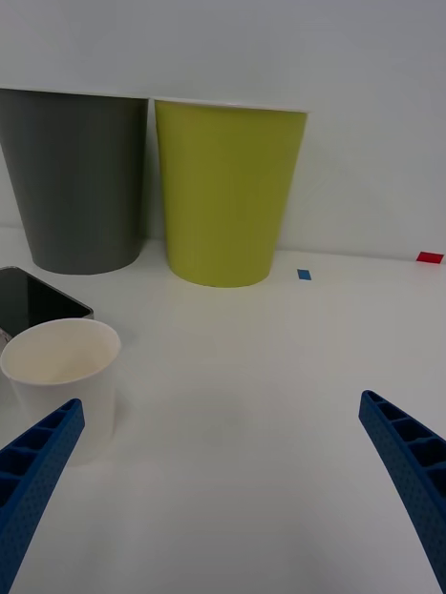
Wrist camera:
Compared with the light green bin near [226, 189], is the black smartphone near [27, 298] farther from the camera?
no

